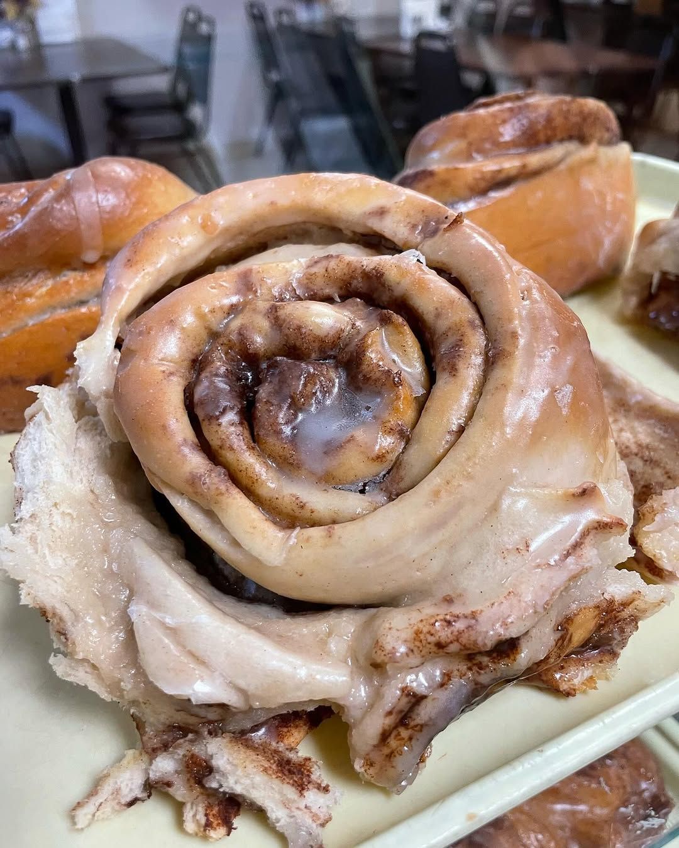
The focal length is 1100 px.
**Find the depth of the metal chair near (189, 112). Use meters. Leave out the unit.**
4.717

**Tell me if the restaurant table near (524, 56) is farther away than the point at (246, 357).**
yes

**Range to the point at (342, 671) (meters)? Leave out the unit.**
1.770

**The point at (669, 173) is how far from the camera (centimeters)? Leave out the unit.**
296.8

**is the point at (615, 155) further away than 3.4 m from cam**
no

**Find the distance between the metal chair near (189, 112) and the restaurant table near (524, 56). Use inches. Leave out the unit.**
56.9

